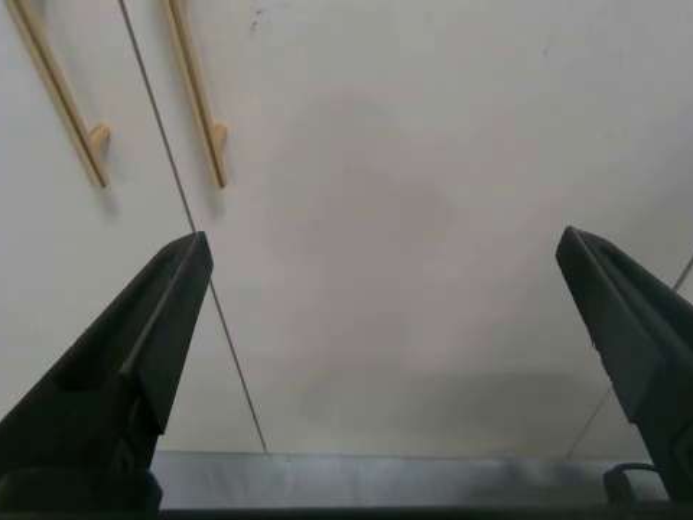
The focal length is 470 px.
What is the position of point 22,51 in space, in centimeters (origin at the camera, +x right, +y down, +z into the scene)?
(-19.0, -12.3, 27.7)

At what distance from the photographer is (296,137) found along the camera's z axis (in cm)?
31.3

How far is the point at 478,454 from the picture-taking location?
64.2 cm

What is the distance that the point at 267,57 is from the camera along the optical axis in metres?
0.276

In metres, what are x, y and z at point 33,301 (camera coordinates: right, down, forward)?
(-0.289, 0.038, 0.435)

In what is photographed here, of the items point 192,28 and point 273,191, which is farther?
point 273,191

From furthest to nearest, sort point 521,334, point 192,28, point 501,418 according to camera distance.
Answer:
point 501,418 > point 521,334 > point 192,28

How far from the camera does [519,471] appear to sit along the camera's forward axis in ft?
2.410

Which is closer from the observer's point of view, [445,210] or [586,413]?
[445,210]

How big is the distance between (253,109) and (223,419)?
1.389 feet

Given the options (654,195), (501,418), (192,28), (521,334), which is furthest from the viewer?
(501,418)

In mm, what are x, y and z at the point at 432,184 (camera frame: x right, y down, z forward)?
(61, -54, 335)

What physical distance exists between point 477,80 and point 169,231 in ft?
0.823

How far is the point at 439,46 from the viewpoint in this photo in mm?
269

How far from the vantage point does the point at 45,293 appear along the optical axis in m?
0.427

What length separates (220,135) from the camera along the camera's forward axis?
309 mm

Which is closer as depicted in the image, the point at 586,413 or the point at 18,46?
the point at 18,46

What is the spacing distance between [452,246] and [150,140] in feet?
0.768

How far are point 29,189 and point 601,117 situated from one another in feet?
1.316

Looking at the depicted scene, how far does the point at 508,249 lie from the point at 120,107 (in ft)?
0.977

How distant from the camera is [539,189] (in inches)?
13.20

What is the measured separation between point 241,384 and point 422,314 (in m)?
0.229

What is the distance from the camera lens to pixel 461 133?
1.008 ft
